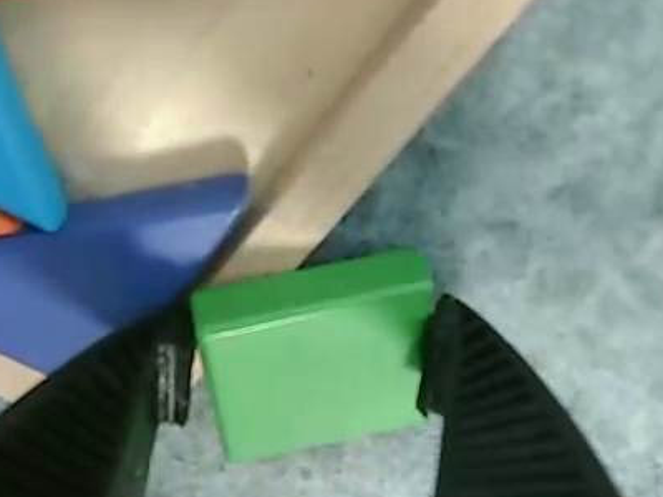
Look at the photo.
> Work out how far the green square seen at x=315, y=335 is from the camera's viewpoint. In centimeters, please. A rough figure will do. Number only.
11
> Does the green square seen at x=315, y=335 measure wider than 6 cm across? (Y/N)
N
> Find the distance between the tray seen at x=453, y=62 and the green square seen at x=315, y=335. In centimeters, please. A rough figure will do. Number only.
4
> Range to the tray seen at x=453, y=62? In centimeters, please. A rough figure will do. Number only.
9
